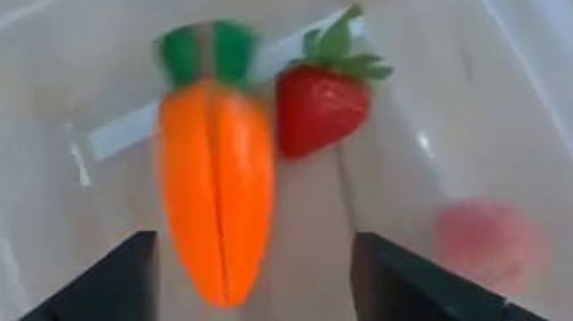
Prompt: Does the carrot stretch wider than 6 centimetres? (yes/no)
Response: No

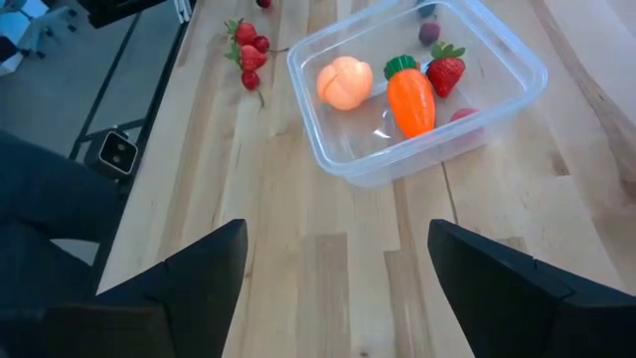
Prompt: Does the strawberry near (447, 68) stretch wider than 5.7 centimetres? (yes/no)
Response: No

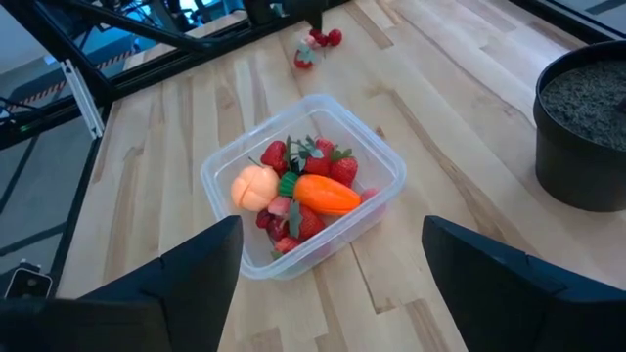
Prompt: Does the round peach fruit stretch wider than 10 centimetres? (yes/no)
Response: No

